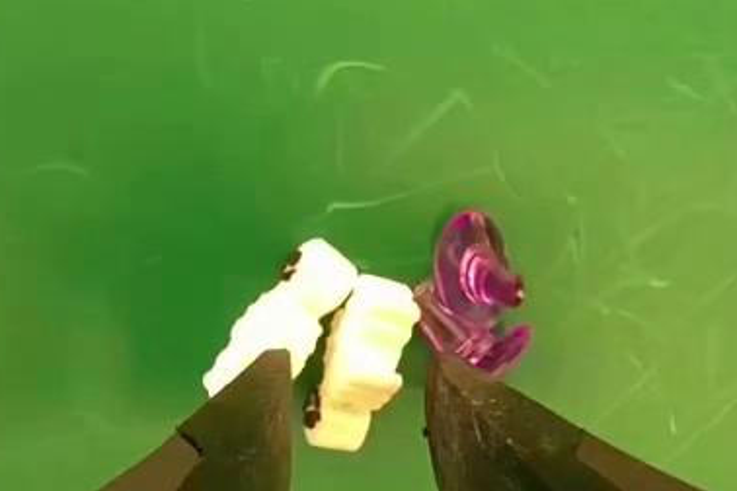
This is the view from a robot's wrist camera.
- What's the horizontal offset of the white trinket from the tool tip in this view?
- left by 0.3cm
